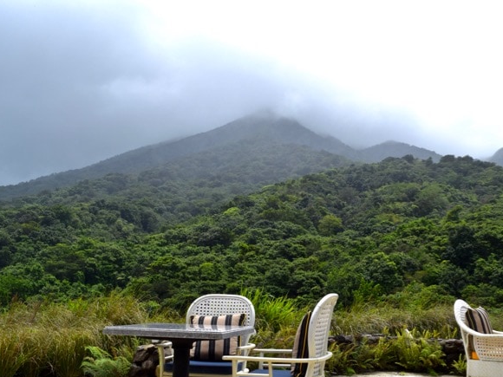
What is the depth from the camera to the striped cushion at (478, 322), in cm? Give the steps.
Opposite edges: (469, 306), (492, 332)
Real size across the line of sight ≈ 33.8 cm
Size in the image = sqrt((492 - 469)^2 + (332 - 306)^2) = 35 px
Focal length ≈ 590 px
Depth = focal length * real size / size in the image = 590 * 33.8 / 35 = 569.8 cm
